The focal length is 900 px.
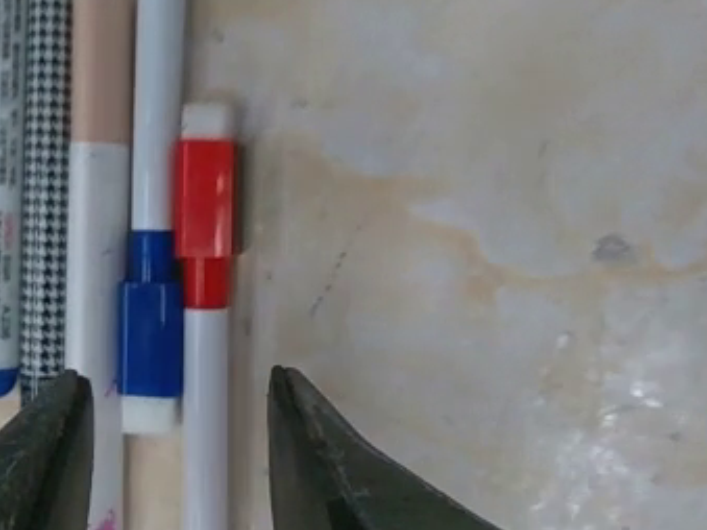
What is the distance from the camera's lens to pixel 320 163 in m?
0.185

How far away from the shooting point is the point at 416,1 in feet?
0.599

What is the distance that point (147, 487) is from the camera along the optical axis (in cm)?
19.0

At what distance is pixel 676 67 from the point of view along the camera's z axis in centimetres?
18.1

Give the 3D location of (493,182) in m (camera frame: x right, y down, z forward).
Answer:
(0.026, -0.016, 0.184)

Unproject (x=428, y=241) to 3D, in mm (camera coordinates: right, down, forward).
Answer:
(14, -5, 185)

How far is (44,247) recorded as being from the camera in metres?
0.180

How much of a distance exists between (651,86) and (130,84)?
10.2 centimetres

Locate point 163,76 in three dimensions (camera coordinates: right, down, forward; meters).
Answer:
(-0.038, -0.038, 0.178)

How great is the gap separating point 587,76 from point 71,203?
0.104 meters

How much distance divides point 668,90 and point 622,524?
84 millimetres

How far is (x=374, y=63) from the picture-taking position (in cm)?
18.3

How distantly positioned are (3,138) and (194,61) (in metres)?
0.043

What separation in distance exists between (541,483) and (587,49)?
0.279 ft

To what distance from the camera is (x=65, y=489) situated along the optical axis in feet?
0.347

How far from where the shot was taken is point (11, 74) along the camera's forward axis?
0.177m

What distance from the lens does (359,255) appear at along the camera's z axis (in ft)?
0.610

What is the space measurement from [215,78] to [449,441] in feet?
0.289
